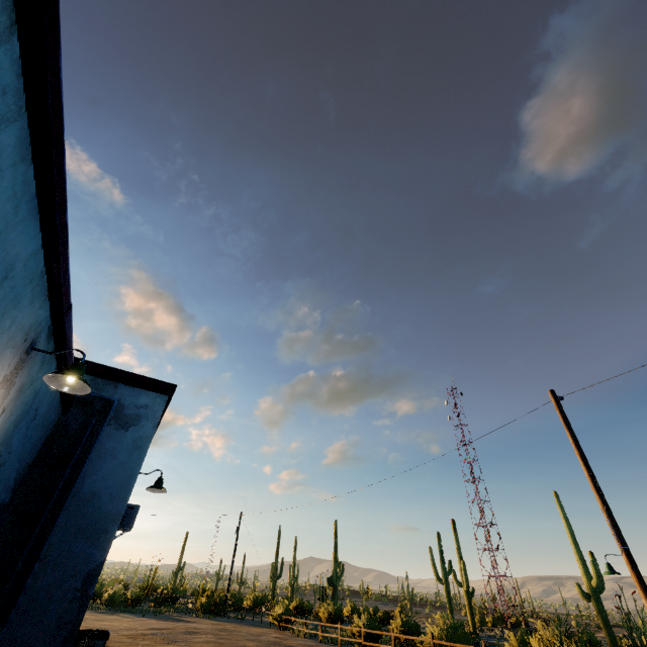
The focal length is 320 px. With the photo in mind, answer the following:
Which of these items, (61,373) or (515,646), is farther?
(515,646)

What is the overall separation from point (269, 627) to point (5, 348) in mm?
33257

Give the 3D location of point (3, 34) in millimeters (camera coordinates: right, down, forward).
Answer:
(-1746, -1575, 1766)

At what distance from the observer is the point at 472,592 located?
110ft

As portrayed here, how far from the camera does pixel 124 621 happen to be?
21.4 m

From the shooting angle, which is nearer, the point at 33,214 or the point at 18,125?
the point at 18,125

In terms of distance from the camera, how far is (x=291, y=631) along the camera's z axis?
73.1 feet

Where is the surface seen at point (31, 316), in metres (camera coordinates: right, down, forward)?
(-3.01, -0.07, 3.34)

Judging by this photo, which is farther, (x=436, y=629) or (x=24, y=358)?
(x=436, y=629)

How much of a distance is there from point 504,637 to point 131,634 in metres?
39.1

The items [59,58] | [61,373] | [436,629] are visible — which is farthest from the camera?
[436,629]

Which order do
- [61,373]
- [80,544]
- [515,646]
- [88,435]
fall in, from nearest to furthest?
[61,373] < [80,544] < [88,435] < [515,646]

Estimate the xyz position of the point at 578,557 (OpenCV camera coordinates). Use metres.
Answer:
(19.74, 18.10, 25.02)

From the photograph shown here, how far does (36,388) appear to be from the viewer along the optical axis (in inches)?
167

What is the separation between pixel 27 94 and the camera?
6.82 ft

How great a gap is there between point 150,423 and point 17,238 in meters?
4.85

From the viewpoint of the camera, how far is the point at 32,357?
3750 mm

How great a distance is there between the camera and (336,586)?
36406 millimetres

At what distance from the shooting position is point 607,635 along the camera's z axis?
22.2 metres

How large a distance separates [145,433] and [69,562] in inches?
82.5

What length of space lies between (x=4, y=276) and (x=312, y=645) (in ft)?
73.8

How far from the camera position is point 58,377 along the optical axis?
11.8ft

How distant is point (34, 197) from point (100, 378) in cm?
492
